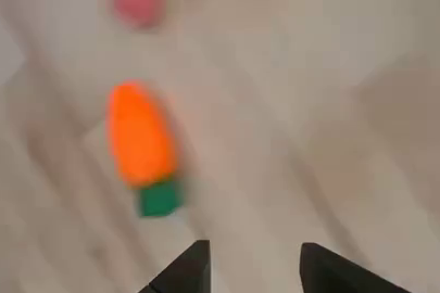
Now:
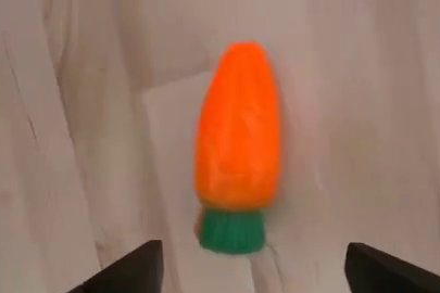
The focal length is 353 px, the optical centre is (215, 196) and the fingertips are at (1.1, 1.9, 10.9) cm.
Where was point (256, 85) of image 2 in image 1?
[136, 107]
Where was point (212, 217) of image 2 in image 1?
[143, 195]
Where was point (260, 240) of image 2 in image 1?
[179, 199]
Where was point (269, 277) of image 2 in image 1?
[203, 225]
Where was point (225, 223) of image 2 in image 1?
[152, 196]
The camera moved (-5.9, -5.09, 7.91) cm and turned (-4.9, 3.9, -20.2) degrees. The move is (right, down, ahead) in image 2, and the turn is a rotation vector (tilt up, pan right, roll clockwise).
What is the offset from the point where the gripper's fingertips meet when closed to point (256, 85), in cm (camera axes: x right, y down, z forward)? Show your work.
Match in image 1: (136, 107)
Lens distortion: small
With the camera's turn undone = (136, 107) rotated by (4.9, -3.9, 20.2) degrees = (151, 46)
Parallax in x = 151 - 256 = -105 px
Pixels from centre = 151 - 215 = -64 px
Depth = (focal length * move right - pixels from centre * move ahead) / parallax = (353 * (-5.9) - (-64) * 7.91) / (-105) = (-2082.7 - (-506.24)) / (-105) = -1576.46 / (-105) = 15.0 cm
Right of the camera = (x - centre x) * depth / focal length = (256 - 215) * 15.0 / 353 = 1.7 cm
Down from the camera = (y - centre y) * depth / focal length = (85 - 196) * 15.0 / 353 = -4.7 cm
From the fingertips = (right, down, depth) - fingertips = (1.7, -4.7, 15.0) - (1.1, 1.9, 10.9) = (0.6, -6.6, 4.1) cm
Would the fingertips close on that exact spot? no
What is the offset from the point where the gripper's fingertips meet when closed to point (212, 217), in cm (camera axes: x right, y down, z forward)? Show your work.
Match in image 1: (143, 195)
Lens distortion: small
With the camera's turn undone = (143, 195) rotated by (4.9, -3.9, 20.2) degrees = (128, 135)
Parallax in x = 128 - 212 = -84 px
Pixels from centre = 128 - 215 = -87 px
Depth = (focal length * move right - pixels from centre * move ahead) / parallax = (353 * (-5.9) - (-87) * 7.91) / (-84) = (-2082.7 - (-688.17)) / (-84) = -1394.53 / (-84) = 16.6 cm
Right of the camera = (x - centre x) * depth / focal length = (212 - 215) * 16.6 / 353 = -0.1 cm
Down from the camera = (y - centre y) * depth / focal length = (217 - 196) * 16.6 / 353 = 1.0 cm
From the fingertips = (right, down, depth) - fingertips = (-0.1, 1.0, 16.6) - (1.1, 1.9, 10.9) = (-1.2, -0.9, 5.7) cm
Would the fingertips close on that exact spot? no
